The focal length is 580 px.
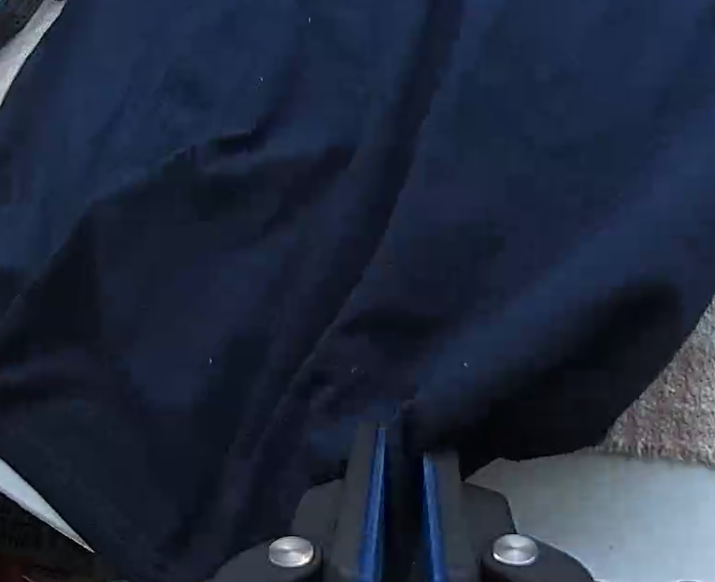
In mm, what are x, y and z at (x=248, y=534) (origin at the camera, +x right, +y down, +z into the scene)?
(-33, 70, 155)

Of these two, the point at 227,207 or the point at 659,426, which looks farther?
the point at 227,207

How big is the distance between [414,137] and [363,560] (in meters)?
0.152

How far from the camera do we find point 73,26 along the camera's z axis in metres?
0.367

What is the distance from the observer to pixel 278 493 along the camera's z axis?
6.22 inches

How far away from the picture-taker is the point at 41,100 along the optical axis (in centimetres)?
32.7

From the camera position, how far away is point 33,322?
0.219m

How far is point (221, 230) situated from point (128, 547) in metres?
0.119

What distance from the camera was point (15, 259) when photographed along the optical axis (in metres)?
0.255

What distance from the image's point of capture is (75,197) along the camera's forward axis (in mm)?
258

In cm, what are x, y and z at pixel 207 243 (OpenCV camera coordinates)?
(-5.7, -1.8, 21.3)

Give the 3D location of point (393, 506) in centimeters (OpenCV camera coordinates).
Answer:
(0.7, 4.5, 11.4)

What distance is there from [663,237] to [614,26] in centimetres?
10.1

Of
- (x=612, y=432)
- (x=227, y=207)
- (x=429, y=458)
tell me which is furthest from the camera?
(x=227, y=207)

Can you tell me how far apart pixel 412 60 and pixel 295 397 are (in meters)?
0.133

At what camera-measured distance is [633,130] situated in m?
0.163

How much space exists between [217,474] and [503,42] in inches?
7.15

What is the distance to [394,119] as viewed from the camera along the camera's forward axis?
0.200m

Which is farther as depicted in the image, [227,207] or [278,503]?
[227,207]

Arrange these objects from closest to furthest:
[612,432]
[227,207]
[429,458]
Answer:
[429,458] < [612,432] < [227,207]

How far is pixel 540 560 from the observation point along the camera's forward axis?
72 millimetres

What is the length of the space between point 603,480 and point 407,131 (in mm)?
131

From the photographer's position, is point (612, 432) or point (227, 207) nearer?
point (612, 432)
